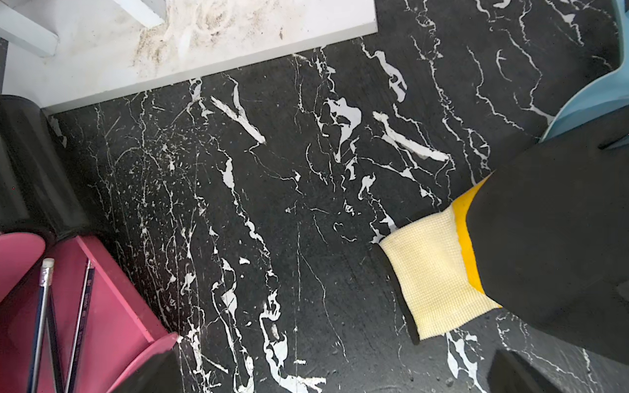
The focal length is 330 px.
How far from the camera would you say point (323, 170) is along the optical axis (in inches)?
11.76

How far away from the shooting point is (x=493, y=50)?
262mm

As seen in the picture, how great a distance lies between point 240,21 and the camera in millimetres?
333

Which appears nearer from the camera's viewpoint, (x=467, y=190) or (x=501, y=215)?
(x=501, y=215)

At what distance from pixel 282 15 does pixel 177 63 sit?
121 millimetres

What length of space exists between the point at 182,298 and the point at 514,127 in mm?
325

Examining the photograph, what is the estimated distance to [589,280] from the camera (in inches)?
7.83

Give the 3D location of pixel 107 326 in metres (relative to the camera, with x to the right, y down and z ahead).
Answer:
(-0.198, 0.116, 0.340)

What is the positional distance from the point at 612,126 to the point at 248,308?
12.14 inches

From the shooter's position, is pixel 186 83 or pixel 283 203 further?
pixel 186 83

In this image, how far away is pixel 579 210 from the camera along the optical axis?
204 millimetres

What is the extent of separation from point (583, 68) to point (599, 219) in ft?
0.377

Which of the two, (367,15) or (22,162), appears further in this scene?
(22,162)

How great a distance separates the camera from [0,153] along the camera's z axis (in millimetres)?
301

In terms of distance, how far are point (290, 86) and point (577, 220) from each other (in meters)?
0.254

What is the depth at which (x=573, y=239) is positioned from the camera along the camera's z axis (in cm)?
20.3

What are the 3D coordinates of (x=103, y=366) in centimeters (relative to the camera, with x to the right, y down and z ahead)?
(-19.9, 15.0, 33.6)

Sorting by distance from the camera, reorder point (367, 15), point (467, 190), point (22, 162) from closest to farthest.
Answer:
point (467, 190) < point (367, 15) < point (22, 162)

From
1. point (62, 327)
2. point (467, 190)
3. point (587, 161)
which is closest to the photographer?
point (587, 161)

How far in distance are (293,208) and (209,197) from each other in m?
0.090

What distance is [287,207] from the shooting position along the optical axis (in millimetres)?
306

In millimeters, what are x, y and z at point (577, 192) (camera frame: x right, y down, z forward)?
(172, -3, 206)

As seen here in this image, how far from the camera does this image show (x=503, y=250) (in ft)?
0.702
